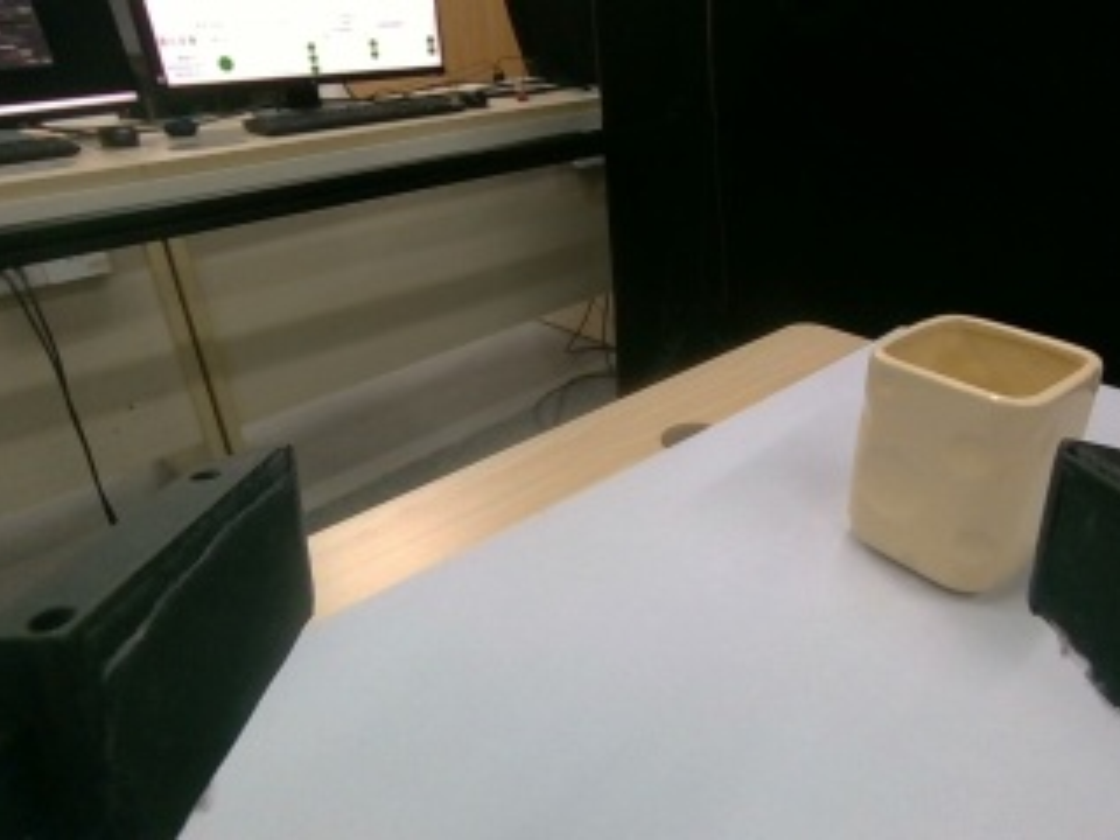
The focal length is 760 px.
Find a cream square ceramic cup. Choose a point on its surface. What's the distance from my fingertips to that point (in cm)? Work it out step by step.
Where the fingertips would meet: at (662, 465), depth ≈ 11.2 cm
Cream square ceramic cup: at (974, 498), depth ≈ 33.5 cm
Forward = object depth - fingertip depth = 33.5 - 11.2 = 22.3 cm
Right of the fingertips ≈ 16.0 cm
Down from the fingertips ≈ 2.8 cm
Total distance = √(forward² + right² + down²) = √(22.3² + 16.0² + 2.8²) = 27.6 cm
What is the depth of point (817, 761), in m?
0.292
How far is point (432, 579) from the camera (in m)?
0.393
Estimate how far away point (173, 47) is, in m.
1.394
